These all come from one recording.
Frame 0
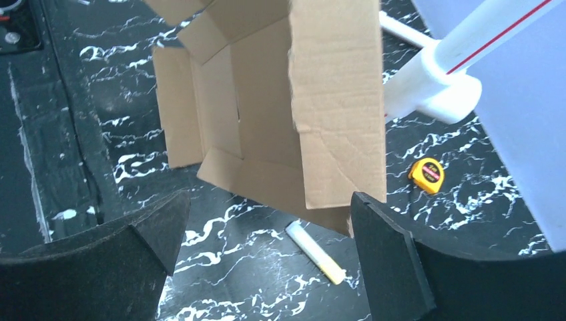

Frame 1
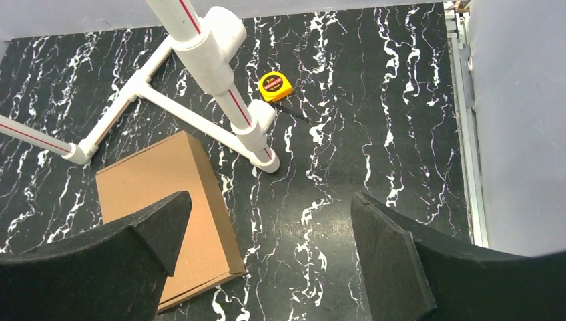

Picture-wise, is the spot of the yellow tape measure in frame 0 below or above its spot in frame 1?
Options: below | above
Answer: below
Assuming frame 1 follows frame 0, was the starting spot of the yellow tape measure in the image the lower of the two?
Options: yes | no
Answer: yes
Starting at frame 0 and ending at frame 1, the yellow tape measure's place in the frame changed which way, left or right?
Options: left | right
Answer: left
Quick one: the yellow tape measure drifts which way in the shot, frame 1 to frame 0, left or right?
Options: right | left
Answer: right
